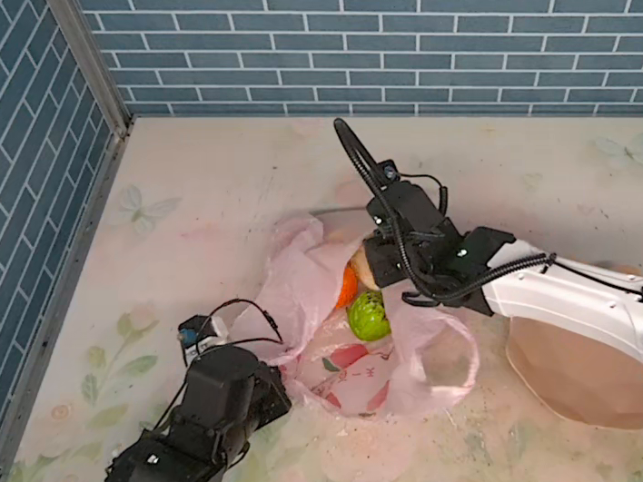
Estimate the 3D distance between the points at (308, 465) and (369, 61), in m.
0.661
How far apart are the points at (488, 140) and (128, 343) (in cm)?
67.5
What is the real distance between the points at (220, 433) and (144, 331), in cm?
36.6
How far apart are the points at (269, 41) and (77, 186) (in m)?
0.407
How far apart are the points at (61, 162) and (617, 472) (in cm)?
94.7
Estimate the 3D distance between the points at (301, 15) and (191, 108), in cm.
32.0
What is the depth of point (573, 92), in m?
1.230
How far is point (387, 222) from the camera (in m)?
0.702
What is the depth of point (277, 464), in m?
0.848
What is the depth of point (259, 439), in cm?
86.6
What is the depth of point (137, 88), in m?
1.223
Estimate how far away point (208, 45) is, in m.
1.143
